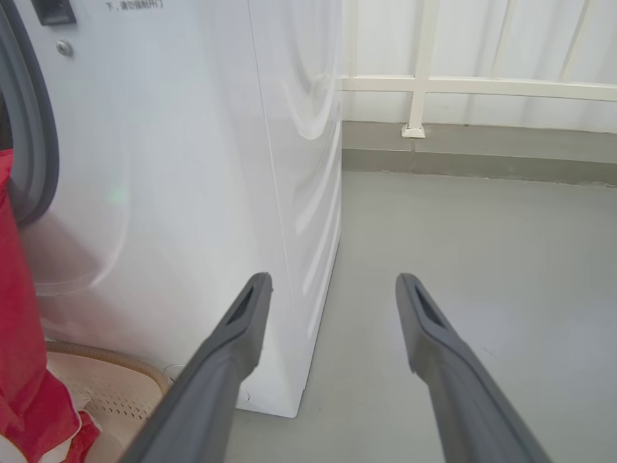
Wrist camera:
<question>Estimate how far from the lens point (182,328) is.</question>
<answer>It's roughly 0.318 m from the lens.</answer>
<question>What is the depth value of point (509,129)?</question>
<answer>Somewhere near 1.099 m.</answer>
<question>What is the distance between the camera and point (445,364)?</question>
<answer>About 0.070 m.</answer>
